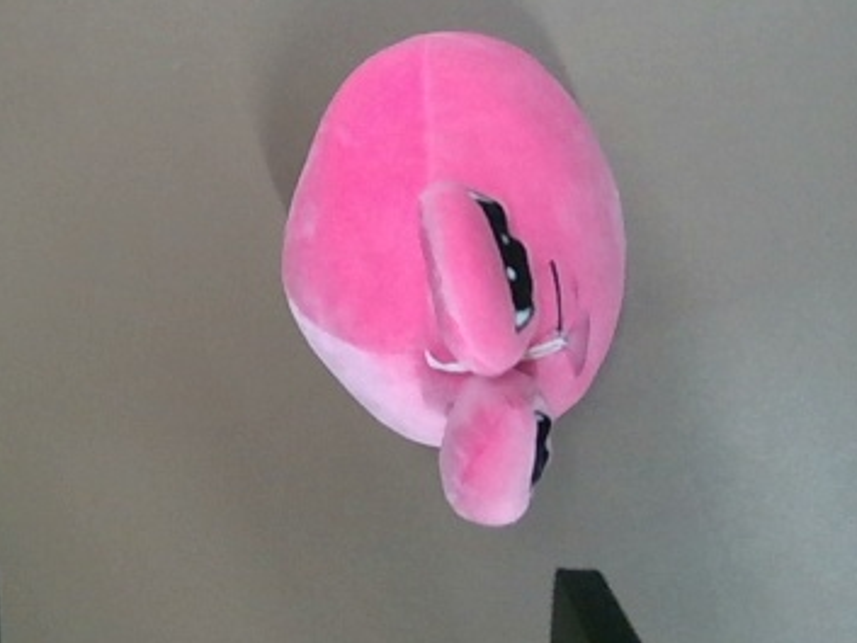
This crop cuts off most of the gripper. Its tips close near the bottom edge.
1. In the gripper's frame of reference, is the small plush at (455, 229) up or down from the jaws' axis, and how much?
Up: 6.3 cm.
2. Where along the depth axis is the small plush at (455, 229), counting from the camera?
Around 30.6 cm.
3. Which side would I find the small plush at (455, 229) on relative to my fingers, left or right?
Right.
